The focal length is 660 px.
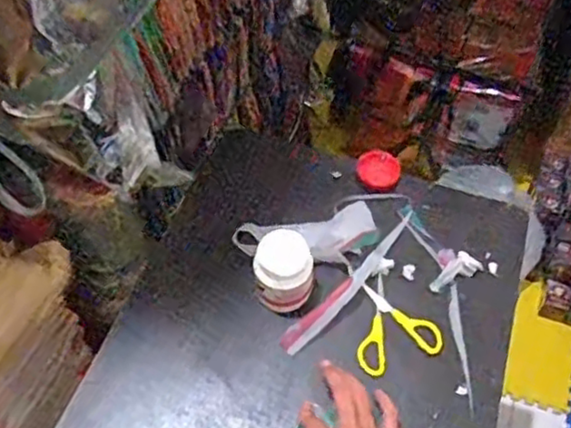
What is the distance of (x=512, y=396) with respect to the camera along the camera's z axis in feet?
4.491

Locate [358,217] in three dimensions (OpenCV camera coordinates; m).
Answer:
(0.082, 0.003, 0.732)

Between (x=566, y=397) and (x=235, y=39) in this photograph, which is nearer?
(x=235, y=39)

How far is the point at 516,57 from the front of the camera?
1297mm

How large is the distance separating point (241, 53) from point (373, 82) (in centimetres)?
44.6

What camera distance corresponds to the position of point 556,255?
140.9cm

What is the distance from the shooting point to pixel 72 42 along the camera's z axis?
0.675m

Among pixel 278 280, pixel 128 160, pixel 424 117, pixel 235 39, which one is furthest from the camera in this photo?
pixel 424 117

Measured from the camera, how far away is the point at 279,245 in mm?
659

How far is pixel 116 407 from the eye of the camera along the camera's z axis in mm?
660

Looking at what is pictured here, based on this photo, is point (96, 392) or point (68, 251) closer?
point (96, 392)

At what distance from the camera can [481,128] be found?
1.430 m

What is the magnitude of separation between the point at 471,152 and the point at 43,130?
1030 millimetres

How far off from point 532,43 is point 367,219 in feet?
2.491

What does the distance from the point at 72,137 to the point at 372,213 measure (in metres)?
0.345

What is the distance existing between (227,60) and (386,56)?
0.473 meters

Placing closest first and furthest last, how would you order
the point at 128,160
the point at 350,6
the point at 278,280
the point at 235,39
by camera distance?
the point at 278,280, the point at 128,160, the point at 235,39, the point at 350,6

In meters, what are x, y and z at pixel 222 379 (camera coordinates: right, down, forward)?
(-0.059, 0.162, 0.677)

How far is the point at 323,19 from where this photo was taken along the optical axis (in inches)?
53.78

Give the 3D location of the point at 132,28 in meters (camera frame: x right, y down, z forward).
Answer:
(-0.170, -0.210, 0.763)

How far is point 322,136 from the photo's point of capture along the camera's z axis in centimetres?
158.0

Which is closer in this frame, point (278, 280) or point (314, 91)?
point (278, 280)

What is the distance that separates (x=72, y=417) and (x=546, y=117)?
1.202 meters
